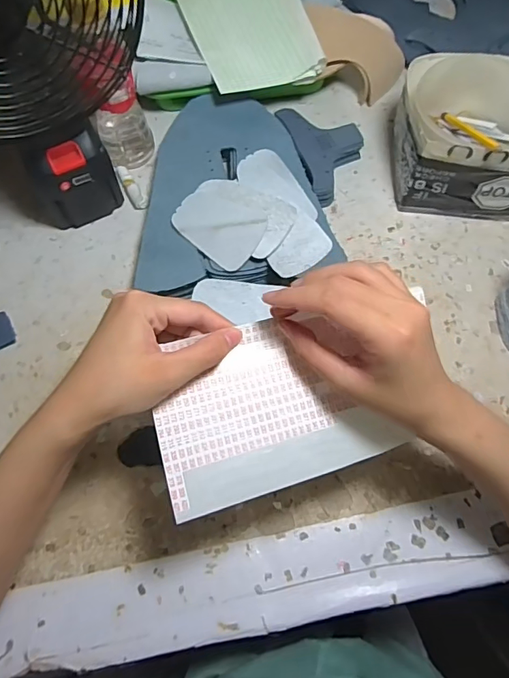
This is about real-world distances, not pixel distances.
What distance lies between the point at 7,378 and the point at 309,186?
348 mm

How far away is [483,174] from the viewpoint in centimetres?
43.3

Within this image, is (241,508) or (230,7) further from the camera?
(230,7)

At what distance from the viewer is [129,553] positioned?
385 millimetres

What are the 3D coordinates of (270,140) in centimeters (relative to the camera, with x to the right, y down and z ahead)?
(1.8, -22.4, 50.2)

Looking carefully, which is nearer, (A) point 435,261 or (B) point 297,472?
(B) point 297,472

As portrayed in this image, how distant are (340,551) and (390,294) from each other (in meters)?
0.22

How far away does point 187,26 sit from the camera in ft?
1.75

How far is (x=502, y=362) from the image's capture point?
441 mm

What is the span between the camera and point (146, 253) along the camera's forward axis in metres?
0.46

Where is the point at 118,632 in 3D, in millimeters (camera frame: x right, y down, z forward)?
(-100, 210, 366)

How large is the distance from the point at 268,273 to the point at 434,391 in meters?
0.21

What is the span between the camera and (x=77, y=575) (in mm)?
379

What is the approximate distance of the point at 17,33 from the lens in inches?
11.10

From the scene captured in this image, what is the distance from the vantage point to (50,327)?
45.4 centimetres

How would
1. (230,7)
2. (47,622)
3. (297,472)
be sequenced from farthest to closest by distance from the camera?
1. (230,7)
2. (47,622)
3. (297,472)

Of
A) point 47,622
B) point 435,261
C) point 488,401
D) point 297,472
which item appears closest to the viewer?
point 297,472

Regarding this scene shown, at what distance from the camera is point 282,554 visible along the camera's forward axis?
0.39m

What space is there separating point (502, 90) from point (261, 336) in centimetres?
39.9

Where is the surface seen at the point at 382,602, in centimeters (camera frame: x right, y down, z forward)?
(9.4, 19.2, 37.6)

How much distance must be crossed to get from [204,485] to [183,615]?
0.442 feet

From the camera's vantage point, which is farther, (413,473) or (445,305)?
(445,305)

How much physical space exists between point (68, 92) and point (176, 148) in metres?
0.17
